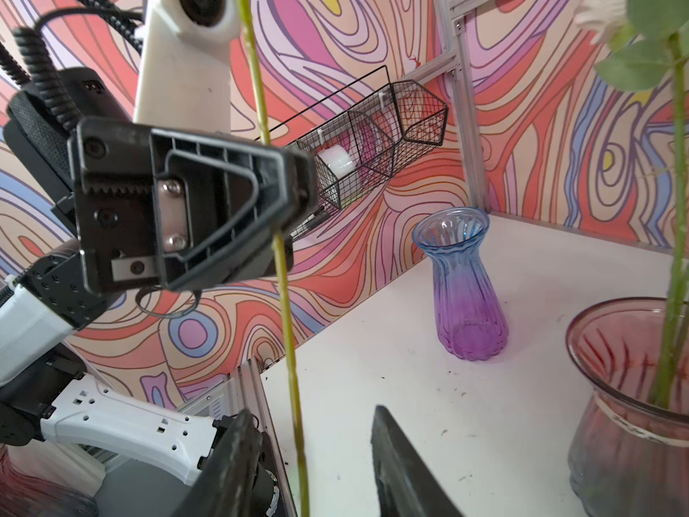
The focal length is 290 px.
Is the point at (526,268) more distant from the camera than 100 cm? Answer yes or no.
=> no
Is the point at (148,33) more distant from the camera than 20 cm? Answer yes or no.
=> no
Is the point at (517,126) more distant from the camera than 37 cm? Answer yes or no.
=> yes
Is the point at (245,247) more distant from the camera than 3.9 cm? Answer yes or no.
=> yes
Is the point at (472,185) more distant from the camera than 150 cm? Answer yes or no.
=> no
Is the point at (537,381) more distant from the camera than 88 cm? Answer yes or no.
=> no
